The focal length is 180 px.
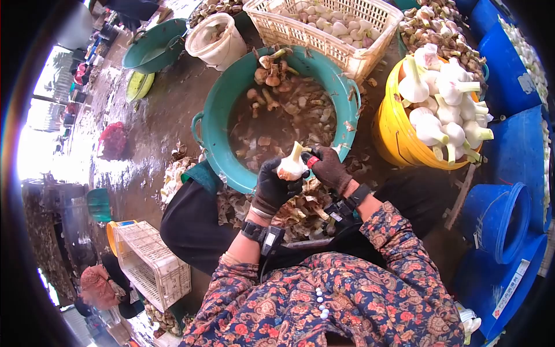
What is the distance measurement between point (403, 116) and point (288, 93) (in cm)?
45.2

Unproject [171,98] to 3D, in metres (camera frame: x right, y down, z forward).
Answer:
(-0.774, -0.491, 0.867)

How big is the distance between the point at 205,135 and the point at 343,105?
1.646ft

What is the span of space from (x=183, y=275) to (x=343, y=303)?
1028 millimetres

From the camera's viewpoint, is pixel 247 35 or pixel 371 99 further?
pixel 247 35

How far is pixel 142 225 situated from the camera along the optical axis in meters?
0.863

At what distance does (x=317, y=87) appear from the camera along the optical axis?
62.8 cm

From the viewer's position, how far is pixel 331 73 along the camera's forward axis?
20.58 inches

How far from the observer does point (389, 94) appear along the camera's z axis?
33.0 centimetres

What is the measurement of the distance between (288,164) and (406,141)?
10.64 inches

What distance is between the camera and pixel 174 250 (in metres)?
0.373

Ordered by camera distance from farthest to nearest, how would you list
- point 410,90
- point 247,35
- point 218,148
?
point 247,35, point 218,148, point 410,90

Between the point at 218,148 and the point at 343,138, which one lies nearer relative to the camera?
the point at 343,138

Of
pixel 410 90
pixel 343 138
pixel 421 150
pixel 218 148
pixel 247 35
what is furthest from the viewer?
pixel 247 35

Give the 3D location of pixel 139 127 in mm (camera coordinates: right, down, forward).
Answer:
(-1161, -367, 942)

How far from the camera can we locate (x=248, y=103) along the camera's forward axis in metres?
0.662

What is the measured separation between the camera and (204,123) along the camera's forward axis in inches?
23.46

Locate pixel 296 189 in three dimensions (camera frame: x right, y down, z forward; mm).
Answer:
(8, 29, 386)

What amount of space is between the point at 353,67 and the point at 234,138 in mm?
514

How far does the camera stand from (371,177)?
665 millimetres

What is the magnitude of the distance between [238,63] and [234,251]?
628 millimetres

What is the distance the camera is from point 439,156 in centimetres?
26.6
